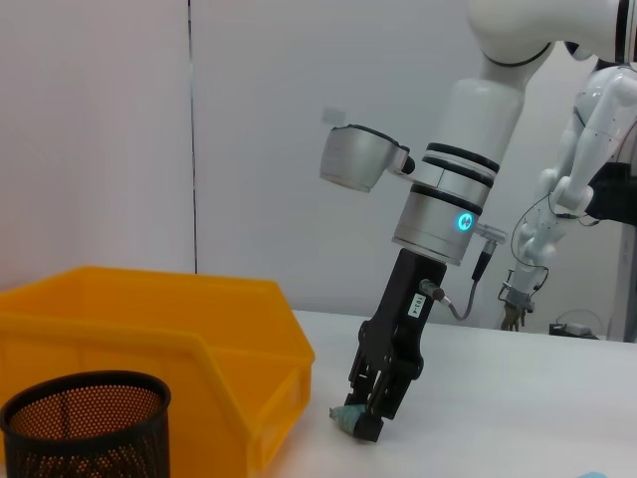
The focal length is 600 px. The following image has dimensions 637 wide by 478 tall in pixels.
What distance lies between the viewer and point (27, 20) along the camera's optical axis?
521mm

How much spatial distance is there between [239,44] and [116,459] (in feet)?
2.082

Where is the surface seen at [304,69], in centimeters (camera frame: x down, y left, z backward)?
(-22.5, 1.0, -79.3)

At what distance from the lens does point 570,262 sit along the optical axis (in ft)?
7.516

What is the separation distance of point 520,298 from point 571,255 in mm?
533

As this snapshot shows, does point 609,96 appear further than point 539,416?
Yes

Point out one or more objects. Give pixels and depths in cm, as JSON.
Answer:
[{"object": "small bluish plastic scrap", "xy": [343, 419], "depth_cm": 48.4}]

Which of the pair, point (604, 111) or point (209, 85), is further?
point (604, 111)

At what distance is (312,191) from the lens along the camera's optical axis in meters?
0.818

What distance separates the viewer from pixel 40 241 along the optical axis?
0.550 meters

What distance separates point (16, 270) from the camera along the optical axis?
20.57 inches

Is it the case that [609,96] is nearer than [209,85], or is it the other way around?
[209,85]

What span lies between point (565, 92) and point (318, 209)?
1878mm

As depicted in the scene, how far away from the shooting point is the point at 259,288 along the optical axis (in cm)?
48.8

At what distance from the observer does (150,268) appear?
751mm

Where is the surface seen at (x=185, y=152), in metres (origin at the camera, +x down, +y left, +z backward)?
(-0.121, 0.172, -0.829)

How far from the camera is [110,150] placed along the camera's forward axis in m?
0.651

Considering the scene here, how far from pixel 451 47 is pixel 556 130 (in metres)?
1.834
